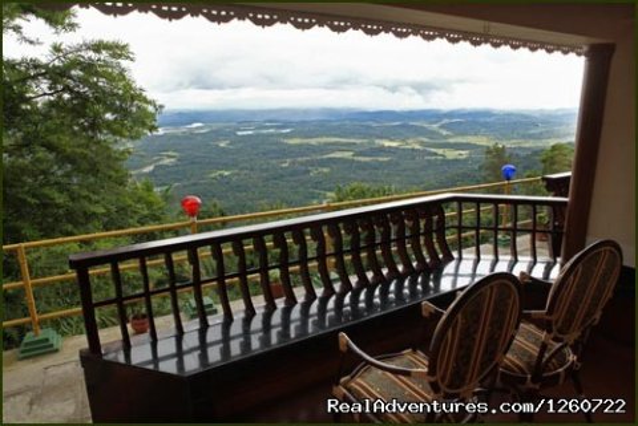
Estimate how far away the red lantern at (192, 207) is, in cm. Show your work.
Endpoints: (191, 195), (191, 217)
Actual size ≈ 20.9 cm
Apparent size = 217 − 195 = 22 px
Focal length ≈ 440 px
Distance = focal length × actual size ÷ apparent size = 440 × 20.9 ÷ 22 = 418.0 cm
